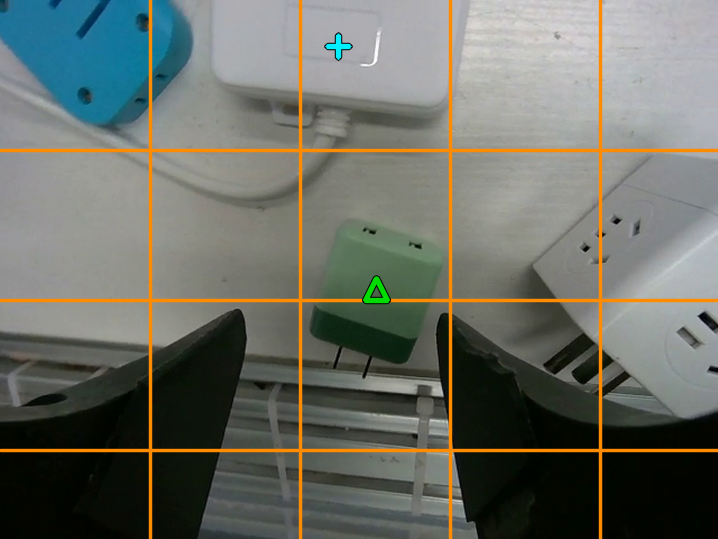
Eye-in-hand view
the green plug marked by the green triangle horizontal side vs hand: Right.
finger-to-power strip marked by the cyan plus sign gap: 0.087 metres.
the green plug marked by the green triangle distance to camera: 0.159 metres.
